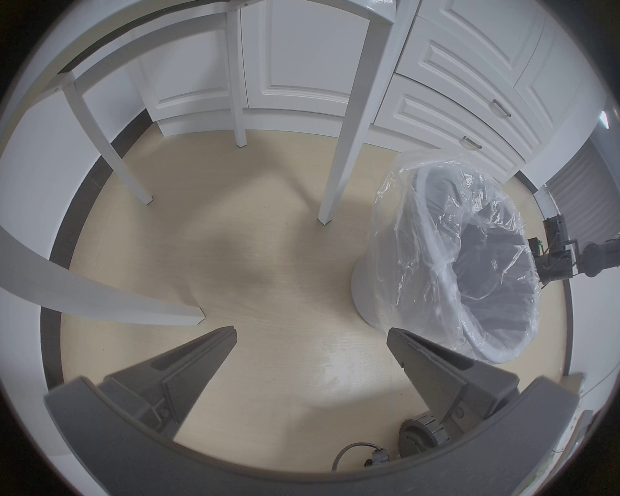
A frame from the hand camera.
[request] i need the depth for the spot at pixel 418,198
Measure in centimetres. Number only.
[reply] 10.4
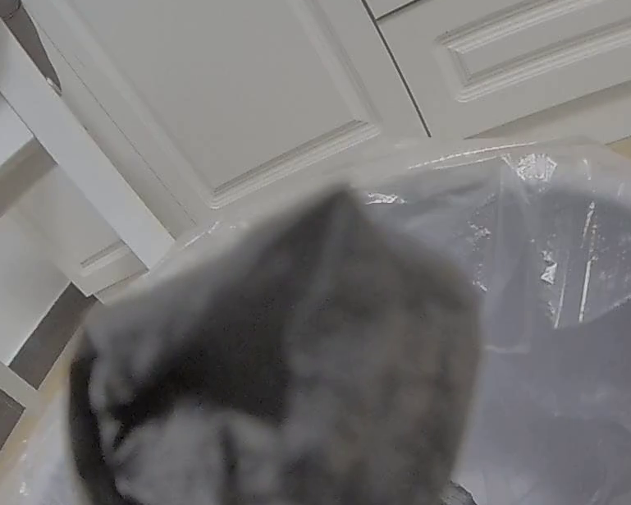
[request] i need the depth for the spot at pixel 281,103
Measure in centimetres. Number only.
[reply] 55.1
